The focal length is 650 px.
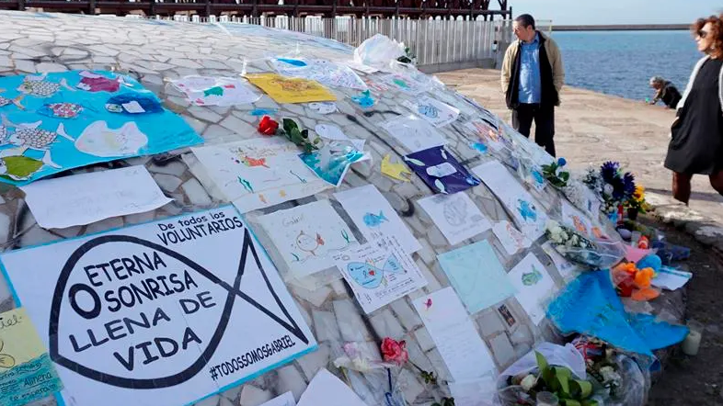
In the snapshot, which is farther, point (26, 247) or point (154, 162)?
point (154, 162)

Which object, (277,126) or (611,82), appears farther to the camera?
(611,82)

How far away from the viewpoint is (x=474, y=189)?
13.9ft

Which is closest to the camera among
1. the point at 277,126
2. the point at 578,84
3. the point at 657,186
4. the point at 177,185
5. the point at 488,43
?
the point at 177,185

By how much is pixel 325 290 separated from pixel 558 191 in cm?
271

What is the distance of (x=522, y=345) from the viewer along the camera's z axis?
3560mm

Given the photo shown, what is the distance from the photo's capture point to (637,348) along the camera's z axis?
12.2 feet

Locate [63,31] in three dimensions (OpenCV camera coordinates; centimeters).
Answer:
(-205, -118, 438)

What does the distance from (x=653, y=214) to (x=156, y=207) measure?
547cm

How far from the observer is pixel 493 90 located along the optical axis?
16.0 m

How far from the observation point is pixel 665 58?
60.5 m

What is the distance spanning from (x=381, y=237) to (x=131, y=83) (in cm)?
170

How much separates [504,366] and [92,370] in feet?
6.71

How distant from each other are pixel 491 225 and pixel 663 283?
60.4 inches

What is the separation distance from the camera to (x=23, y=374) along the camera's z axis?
2219 millimetres

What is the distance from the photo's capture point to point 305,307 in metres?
2.95

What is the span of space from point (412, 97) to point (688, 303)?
259 cm

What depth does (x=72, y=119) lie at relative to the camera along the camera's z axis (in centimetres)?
322

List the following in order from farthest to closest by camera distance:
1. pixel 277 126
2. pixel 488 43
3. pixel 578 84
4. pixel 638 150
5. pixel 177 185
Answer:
pixel 578 84 > pixel 488 43 > pixel 638 150 > pixel 277 126 > pixel 177 185

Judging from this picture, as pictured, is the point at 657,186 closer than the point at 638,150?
Yes

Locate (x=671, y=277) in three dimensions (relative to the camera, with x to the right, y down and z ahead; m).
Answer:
(2.25, 0.55, 4.77)

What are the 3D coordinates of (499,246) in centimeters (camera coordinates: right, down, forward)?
(84, 27, 397)

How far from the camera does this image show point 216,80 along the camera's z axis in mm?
4113
